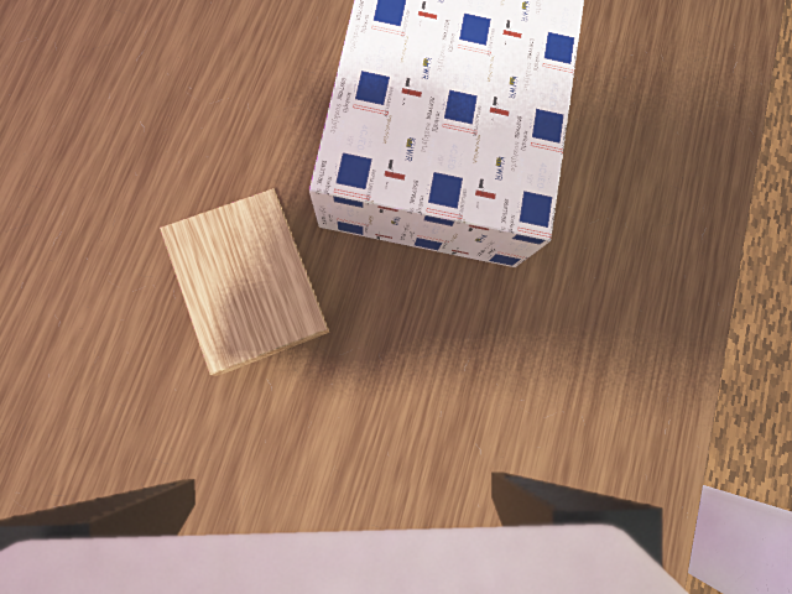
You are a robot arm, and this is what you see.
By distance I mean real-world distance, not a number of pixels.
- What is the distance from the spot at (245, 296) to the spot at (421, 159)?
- Approx. 5.7in.
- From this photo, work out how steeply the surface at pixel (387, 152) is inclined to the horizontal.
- Approx. 0°.
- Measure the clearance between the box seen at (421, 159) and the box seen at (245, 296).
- Approx. 0.8in.
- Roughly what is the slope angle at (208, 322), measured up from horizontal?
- Approx. 0°.
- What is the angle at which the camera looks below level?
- Approx. 79°.
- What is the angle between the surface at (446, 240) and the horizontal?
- Approx. 90°.
